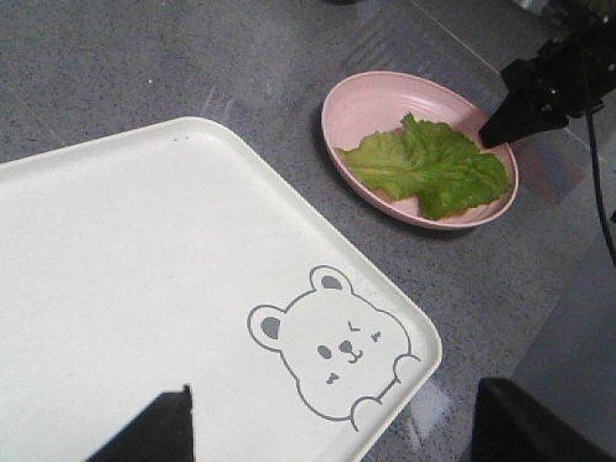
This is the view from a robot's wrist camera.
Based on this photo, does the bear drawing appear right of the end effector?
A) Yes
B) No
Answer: A) Yes
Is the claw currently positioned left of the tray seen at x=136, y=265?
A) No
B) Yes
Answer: A) No
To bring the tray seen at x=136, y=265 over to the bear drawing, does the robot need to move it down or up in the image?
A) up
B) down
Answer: B) down
